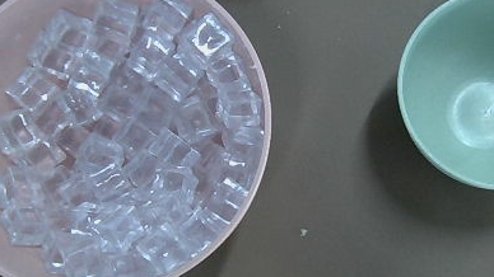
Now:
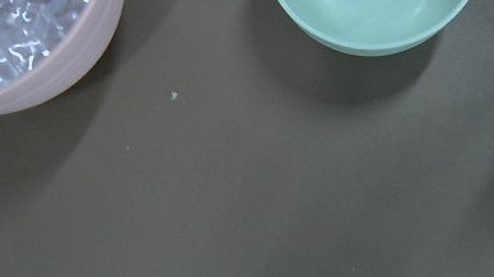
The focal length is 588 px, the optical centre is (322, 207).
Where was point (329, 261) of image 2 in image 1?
out of view
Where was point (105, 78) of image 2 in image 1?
hidden
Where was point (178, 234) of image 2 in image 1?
out of view
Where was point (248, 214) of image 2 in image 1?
out of view
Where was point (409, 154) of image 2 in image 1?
out of view
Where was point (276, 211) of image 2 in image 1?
out of view
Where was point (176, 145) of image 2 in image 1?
out of view
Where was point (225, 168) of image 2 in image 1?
out of view
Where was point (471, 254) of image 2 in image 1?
out of view
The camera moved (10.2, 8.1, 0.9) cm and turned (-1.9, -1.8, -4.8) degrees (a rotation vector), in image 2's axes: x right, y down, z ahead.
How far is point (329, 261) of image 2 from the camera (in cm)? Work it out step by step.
Same point in image 1: out of view, so can't triangulate
Estimated depth: about 38.8 cm
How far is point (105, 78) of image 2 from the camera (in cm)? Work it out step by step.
Same point in image 1: hidden, so can't triangulate
Estimated depth: about 41.4 cm
